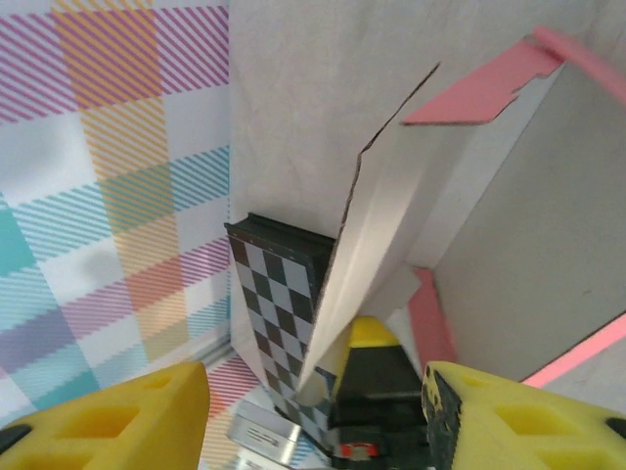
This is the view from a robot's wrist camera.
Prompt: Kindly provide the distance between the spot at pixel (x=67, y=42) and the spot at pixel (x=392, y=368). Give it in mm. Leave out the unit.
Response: 385

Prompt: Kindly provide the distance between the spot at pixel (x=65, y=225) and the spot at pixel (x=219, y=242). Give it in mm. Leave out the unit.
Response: 247

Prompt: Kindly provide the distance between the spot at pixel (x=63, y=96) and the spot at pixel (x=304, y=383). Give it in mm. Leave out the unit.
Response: 346

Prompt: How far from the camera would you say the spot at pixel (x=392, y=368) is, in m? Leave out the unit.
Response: 0.247

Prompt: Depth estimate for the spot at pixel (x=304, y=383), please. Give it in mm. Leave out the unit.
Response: 245

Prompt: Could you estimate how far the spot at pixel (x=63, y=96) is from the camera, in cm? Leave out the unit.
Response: 36.3

